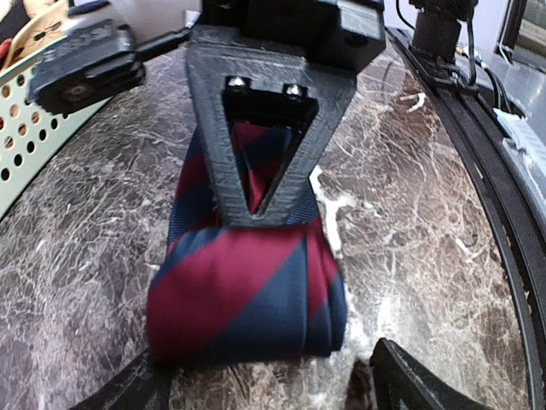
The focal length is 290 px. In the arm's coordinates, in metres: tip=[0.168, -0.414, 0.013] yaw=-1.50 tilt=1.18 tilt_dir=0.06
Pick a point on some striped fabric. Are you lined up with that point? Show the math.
Striped fabric: at (240, 295)
Spot straight below the gripper: (272, 361)
Error right in the image ≈ -0.009 m
Error up in the image ≈ 0.012 m
Image right, in the arm's axes = (cos(yaw), sin(yaw)) = (cos(-1.50), sin(-1.50)) = (0.071, -0.997)
Image up, in the arm's axes = (-sin(yaw), cos(yaw)) = (0.997, 0.071)
Move = error right * image right + error up * image up = -0.009 * (0.071, -0.997) + 0.012 * (0.997, 0.071) = (0.011, 0.010) m
New position = tip + move = (0.168, -0.414) + (0.011, 0.010) = (0.179, -0.404) m
Distance to move = sqrt(0.011^2 + 0.010^2) = 0.015 m
Lined up (within 0.02 m)? 0.015 < 0.02, so yes
